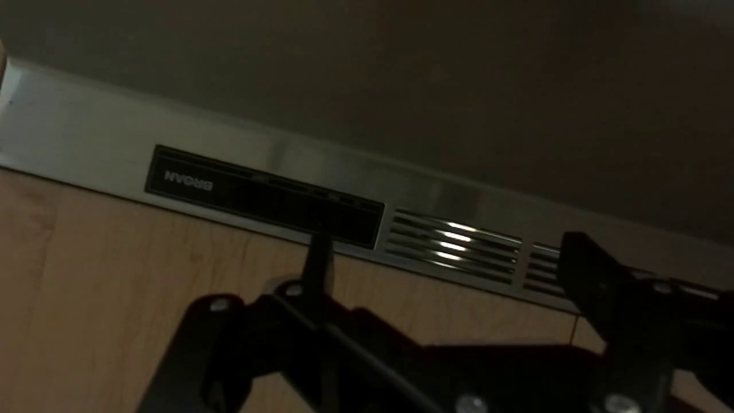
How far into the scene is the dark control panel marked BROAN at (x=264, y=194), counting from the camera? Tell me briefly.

Maybe 25.8 centimeters.

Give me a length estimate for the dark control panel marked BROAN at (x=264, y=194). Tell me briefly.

Probably 14.5 centimeters.

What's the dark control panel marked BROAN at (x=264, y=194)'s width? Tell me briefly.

Just about 2.9 centimeters.

